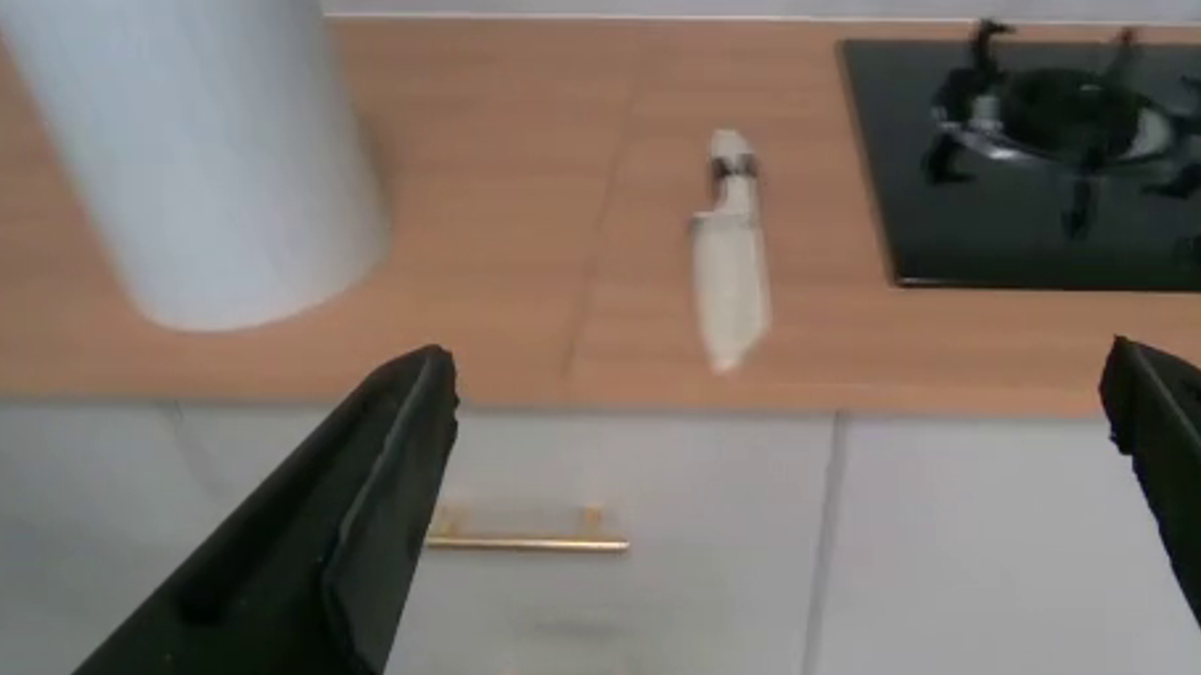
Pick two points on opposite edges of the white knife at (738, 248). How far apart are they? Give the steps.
Physical span ≈ 4.5 cm
Edges: (695, 254), (763, 246)
Span in the image = √((763 − 695)² + (254 − 246)²) = 68 px
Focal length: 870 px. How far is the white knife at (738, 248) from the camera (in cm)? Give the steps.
Distance from the camera = focal length × physical span / span in the image = 870 × 4.5 / 68 = 57.6 cm
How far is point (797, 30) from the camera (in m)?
0.929
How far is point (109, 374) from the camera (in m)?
0.491
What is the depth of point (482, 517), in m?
0.584
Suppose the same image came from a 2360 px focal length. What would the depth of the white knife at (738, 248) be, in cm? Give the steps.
Distance from the camera = focal length × physical span / span in the image = 2360 × 4.5 / 68 = 156.2 cm
